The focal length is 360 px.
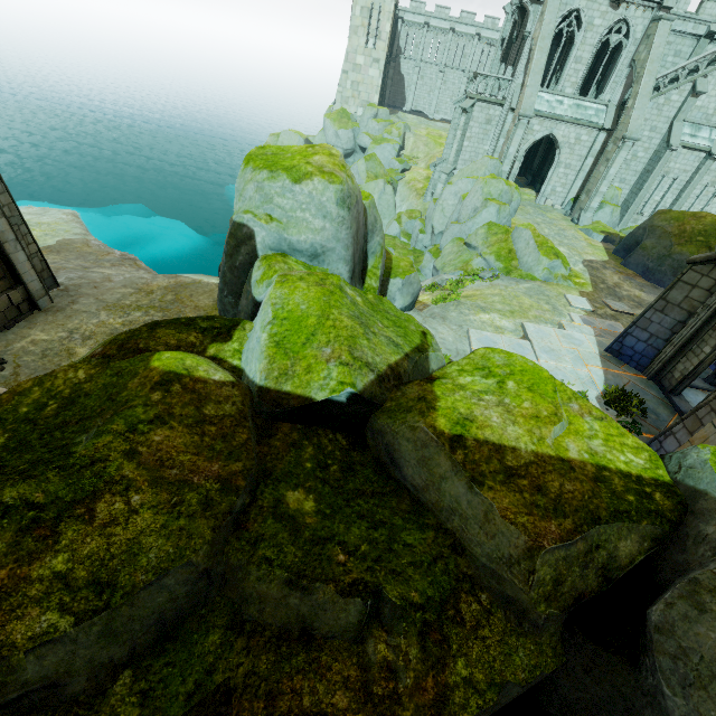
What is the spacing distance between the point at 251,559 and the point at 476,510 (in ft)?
6.20

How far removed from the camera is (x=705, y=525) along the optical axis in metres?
2.95

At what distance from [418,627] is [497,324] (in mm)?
11987

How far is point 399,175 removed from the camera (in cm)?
3594

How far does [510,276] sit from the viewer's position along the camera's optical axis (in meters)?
18.2

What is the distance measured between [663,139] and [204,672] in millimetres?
39062

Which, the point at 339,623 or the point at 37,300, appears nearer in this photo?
the point at 339,623

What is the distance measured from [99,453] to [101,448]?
48 mm

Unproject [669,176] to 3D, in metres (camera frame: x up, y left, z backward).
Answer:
(14.12, -24.21, -27.81)

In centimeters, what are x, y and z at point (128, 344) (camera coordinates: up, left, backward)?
(18, 289, -450)

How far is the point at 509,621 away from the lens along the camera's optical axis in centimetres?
289

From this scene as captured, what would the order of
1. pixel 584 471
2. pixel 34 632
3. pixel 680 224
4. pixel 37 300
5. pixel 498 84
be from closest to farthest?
pixel 34 632
pixel 584 471
pixel 37 300
pixel 680 224
pixel 498 84

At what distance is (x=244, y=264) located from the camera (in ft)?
22.6

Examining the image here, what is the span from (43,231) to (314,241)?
101 ft

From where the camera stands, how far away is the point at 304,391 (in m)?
3.75

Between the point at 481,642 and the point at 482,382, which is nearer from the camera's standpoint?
the point at 481,642

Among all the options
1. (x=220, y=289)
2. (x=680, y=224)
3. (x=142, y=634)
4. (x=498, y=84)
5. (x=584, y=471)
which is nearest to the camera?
(x=142, y=634)

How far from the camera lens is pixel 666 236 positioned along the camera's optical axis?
19969mm

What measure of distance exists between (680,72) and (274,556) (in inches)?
1506

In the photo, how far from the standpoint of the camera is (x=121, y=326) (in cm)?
1508

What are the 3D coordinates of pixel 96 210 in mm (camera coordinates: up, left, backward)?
(15230, 27044, -37062)

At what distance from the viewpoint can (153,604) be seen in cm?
246

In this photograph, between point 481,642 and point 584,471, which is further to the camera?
point 584,471
